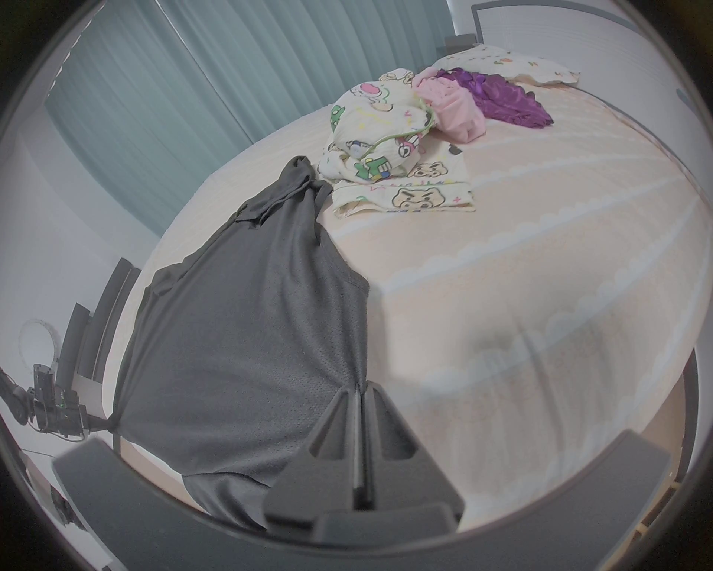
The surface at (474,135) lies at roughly 202 millimetres from the camera.
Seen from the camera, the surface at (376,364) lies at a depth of 115 millimetres.
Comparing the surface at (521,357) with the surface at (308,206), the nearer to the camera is the surface at (521,357).
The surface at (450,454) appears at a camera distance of 75 millimetres.
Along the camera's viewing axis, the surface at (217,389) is 129 millimetres out.
